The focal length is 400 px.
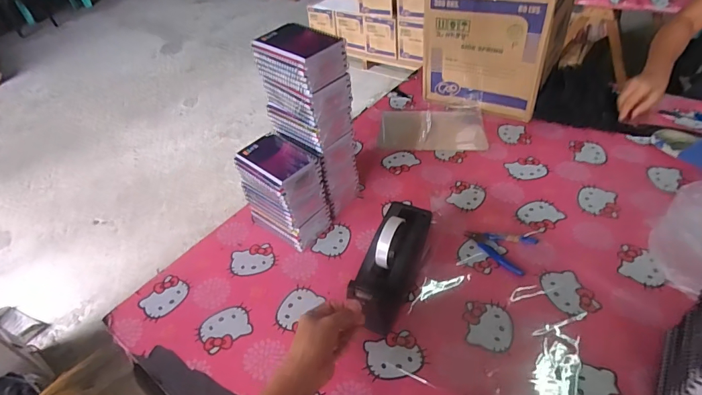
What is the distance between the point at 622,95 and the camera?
92.5 centimetres

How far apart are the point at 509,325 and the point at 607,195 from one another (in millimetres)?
383

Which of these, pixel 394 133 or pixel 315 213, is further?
pixel 394 133

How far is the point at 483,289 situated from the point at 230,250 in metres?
0.48

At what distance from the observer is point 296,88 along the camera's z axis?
630mm

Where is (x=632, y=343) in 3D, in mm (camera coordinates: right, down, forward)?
(409, 212, 578)

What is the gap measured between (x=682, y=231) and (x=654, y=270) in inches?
3.00

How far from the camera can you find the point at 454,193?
2.752 ft

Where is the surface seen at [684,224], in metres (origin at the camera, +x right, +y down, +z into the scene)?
(0.547, 0.044, 0.653)

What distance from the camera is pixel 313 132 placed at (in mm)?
678

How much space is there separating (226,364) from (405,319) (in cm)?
28.6

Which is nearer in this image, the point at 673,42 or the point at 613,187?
the point at 613,187

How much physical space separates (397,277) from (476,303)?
145mm

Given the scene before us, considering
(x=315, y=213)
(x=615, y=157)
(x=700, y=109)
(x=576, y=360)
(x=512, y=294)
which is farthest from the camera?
(x=700, y=109)

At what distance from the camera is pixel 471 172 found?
88.8cm

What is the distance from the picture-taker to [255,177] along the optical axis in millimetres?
701

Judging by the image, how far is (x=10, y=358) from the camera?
4.410 ft

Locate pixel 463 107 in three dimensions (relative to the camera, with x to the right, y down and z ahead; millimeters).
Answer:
(309, -246, 1094)

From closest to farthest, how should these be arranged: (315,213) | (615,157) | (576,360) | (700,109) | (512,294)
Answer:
(576,360) → (512,294) → (315,213) → (615,157) → (700,109)

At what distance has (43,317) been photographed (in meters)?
1.90

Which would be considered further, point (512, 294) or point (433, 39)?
point (433, 39)

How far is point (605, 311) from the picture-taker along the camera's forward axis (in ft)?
2.02

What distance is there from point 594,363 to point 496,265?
0.655 feet
